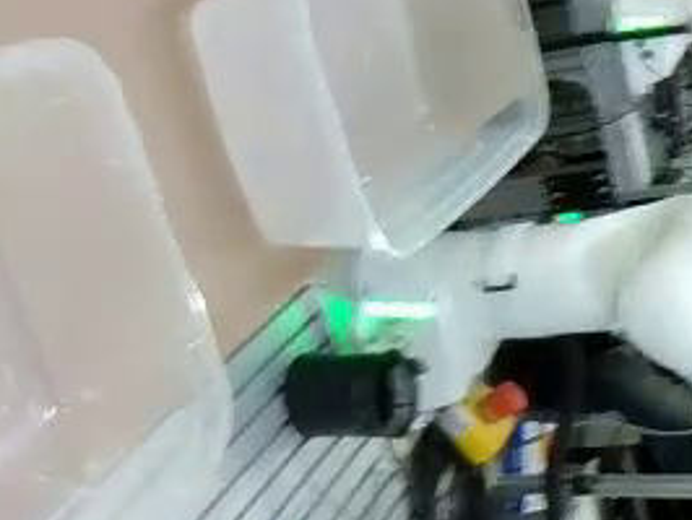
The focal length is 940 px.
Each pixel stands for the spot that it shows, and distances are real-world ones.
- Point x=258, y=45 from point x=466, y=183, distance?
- 21.8 cm
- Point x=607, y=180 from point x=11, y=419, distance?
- 171.8 cm
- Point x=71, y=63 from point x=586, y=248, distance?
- 59.0 cm
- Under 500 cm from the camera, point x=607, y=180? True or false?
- True
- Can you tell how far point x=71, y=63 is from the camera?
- 38.7 cm
